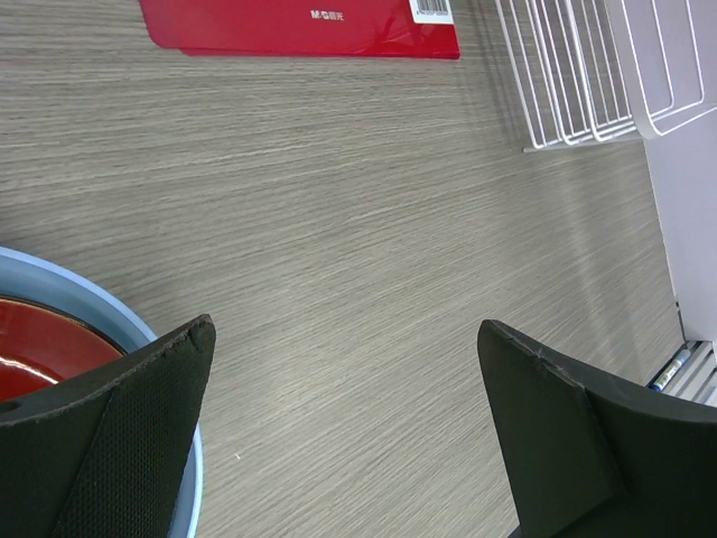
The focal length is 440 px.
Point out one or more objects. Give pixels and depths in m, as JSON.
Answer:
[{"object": "blue plate", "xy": [67, 294], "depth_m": 0.171}, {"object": "desk", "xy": [370, 224], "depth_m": 0.296}, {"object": "red plate", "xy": [39, 349], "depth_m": 0.163}]

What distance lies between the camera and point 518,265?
0.393 meters

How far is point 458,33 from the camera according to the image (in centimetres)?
36.7

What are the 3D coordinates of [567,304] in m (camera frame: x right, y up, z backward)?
(0.207, -0.033, -0.436)

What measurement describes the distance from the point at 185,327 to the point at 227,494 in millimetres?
137

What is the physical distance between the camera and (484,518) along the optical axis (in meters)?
0.340

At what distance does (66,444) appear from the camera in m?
0.072

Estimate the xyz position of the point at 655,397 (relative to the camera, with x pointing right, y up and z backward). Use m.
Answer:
(0.055, -0.023, -0.081)

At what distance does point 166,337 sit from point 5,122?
0.461ft

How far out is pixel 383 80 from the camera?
0.313 metres

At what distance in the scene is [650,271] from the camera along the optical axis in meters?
0.565

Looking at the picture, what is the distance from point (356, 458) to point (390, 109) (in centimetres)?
23.8

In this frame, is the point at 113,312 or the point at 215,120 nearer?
the point at 113,312

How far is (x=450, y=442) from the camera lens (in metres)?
0.325

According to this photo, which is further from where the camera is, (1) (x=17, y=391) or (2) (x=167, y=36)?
(2) (x=167, y=36)

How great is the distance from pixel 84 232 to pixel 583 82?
517mm

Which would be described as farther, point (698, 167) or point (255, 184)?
point (698, 167)

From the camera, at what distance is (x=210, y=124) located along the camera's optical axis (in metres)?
0.236
